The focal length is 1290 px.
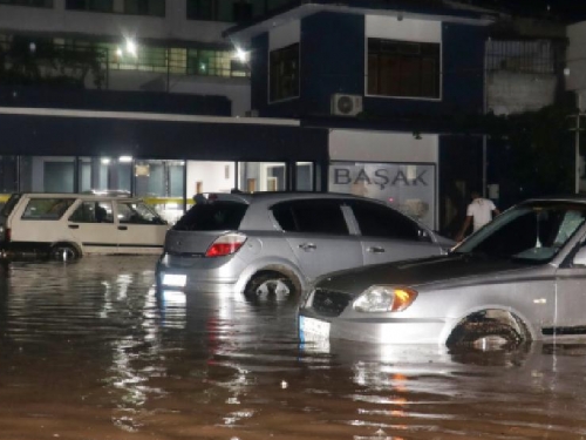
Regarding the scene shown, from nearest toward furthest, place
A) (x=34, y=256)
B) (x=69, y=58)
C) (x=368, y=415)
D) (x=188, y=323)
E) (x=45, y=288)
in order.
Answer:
(x=368, y=415)
(x=188, y=323)
(x=45, y=288)
(x=34, y=256)
(x=69, y=58)

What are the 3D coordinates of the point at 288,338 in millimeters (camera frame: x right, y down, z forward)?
(-40, 1162, 12700)

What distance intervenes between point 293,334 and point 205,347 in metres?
1.26

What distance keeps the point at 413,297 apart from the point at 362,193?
26.8m

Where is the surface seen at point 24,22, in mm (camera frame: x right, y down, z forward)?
(-13032, -9540, 62697)

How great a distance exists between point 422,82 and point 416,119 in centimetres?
214

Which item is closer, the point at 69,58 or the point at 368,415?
the point at 368,415

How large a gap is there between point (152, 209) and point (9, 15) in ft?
113

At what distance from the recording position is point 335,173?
36848 mm

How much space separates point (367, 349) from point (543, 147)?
85.2ft

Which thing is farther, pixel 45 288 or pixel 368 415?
pixel 45 288

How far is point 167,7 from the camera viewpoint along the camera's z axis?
65956 mm

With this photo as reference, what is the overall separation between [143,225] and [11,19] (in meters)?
34.7

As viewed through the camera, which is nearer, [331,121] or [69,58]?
[331,121]

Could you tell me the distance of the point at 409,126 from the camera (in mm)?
36634

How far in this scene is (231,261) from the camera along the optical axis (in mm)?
16076

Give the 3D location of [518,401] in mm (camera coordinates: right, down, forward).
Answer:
(1567, 1261, 8983)

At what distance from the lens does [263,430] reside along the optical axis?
7966mm

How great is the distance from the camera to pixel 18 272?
78.9 ft

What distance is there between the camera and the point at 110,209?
30356mm

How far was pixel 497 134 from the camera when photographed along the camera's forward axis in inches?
1482

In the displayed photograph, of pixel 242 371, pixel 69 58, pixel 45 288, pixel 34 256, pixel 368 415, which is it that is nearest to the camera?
pixel 368 415

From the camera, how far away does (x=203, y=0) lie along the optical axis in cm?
6690
